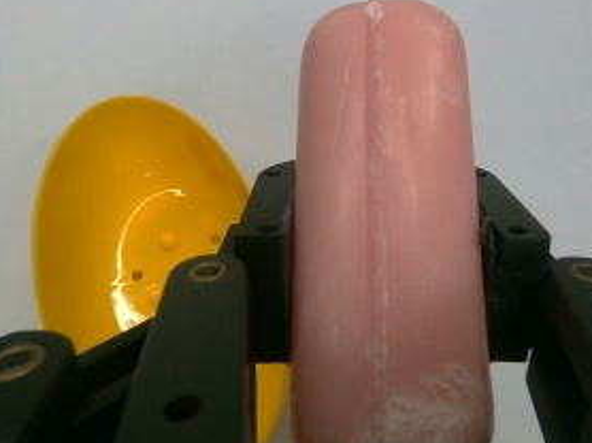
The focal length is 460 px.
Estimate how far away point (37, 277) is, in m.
0.14
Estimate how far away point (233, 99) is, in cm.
22.7
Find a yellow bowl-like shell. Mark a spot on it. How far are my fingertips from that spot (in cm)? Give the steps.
Where the fingertips would meet: pixel (363, 191), depth ~ 10.8 cm
Yellow bowl-like shell: pixel (130, 233), depth ~ 17.5 cm
Ahead = object depth - fingertip depth = 17.5 - 10.8 = 6.7 cm
Right of the fingertips ~ -8.5 cm
Down from the fingertips ~ 1.3 cm
Straight-line distance = sqrt(ahead**2 + right**2 + down**2) = sqrt(6.7**2 + (-8.5)**2 + 1.3**2) = 10.9 cm
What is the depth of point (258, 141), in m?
0.22
